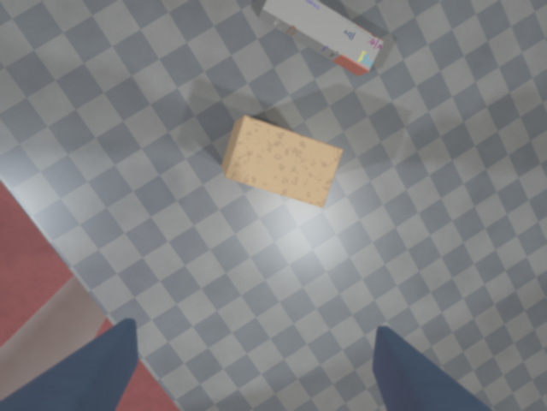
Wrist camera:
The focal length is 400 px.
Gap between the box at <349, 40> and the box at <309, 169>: 7 cm
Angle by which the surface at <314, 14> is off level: 0°
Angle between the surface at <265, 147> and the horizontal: 0°
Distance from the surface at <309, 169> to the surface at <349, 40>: 13 cm
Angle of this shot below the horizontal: 77°
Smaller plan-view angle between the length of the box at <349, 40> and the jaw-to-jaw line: 25°
